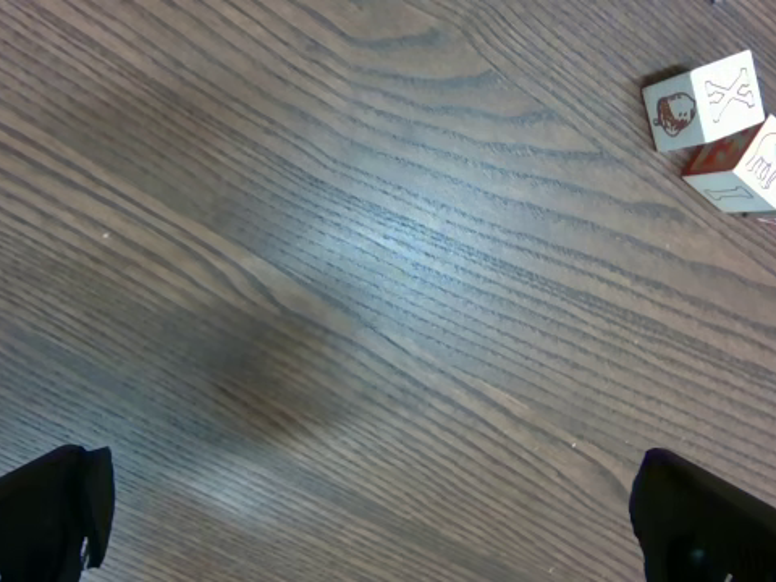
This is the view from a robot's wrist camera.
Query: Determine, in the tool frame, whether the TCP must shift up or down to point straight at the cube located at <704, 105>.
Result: Up
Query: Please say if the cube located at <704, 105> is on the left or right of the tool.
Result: Right
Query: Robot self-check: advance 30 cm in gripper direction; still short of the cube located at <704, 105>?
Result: No
